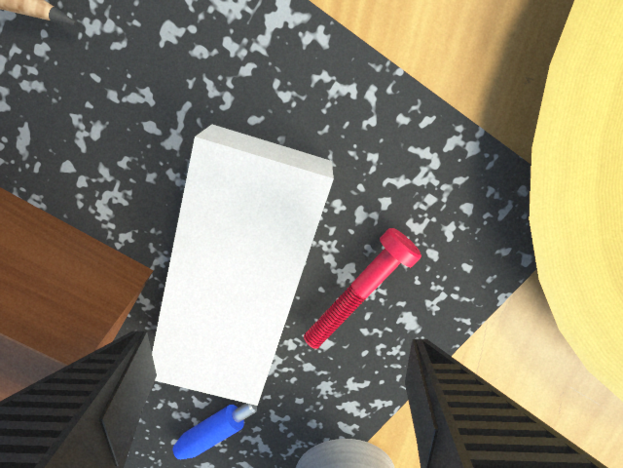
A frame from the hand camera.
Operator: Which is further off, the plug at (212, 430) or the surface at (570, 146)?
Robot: the plug at (212, 430)
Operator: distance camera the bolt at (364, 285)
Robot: roughly 15.9 cm
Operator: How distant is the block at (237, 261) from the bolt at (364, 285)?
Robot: roughly 4.7 cm
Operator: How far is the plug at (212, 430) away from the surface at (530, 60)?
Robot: roughly 18.6 cm
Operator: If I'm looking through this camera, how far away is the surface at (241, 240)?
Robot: roughly 14.1 cm
